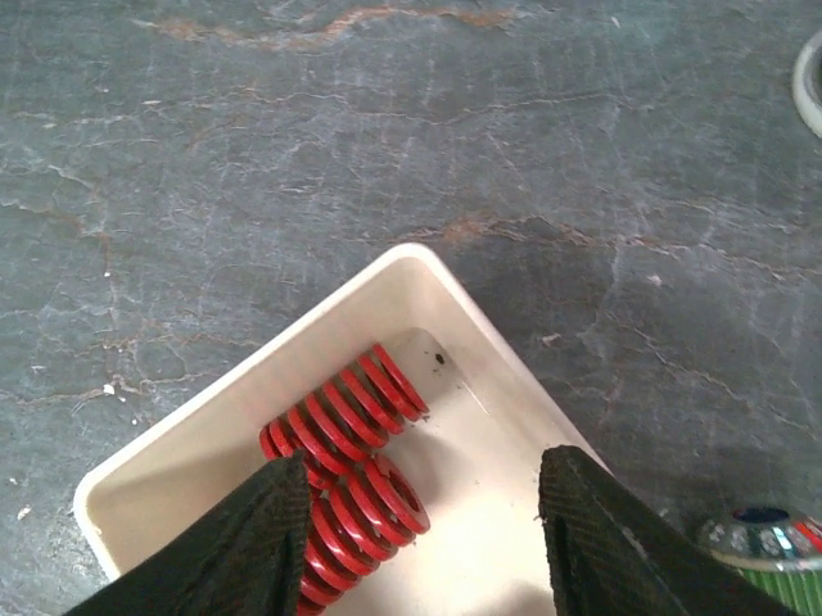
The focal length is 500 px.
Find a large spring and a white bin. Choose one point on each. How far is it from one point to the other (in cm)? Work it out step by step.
Large spring: pixel (343, 420), depth ≈ 16.4 cm
White bin: pixel (469, 461), depth ≈ 18.0 cm
Difference in the image plane ≈ 4.7 cm
Depth difference = 18.0 - 16.4 = 1.6 cm
Distance = √(difference in the image plane² + depth difference²) = √(4.7² + 1.6²) = 5.0 cm
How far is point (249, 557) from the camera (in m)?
0.065
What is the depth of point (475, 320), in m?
0.122
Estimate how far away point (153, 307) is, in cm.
20.2
